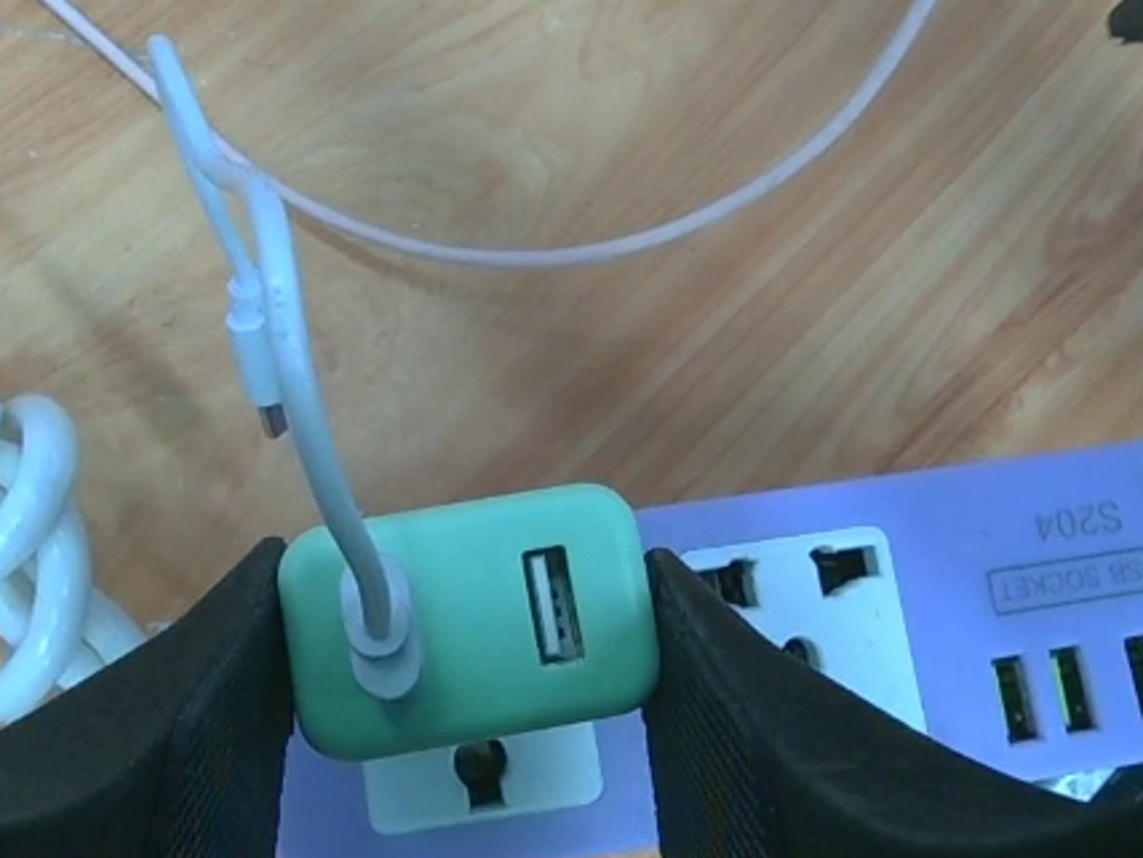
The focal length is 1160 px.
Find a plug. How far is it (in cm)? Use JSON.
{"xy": [522, 565], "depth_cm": 12.3}
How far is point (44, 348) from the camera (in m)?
0.20
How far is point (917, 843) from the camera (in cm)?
5.1
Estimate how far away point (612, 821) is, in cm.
16.2
